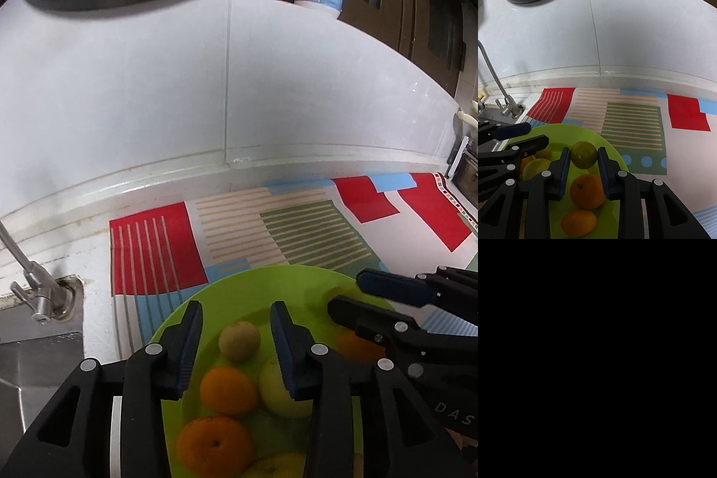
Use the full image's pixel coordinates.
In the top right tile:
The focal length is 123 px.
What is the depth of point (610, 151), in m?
0.149
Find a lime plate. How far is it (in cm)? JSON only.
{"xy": [561, 133], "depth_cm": 18.8}
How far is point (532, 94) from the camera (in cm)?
33.0
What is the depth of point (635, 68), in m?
0.224
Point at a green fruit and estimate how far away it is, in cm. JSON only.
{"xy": [584, 157], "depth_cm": 10.3}
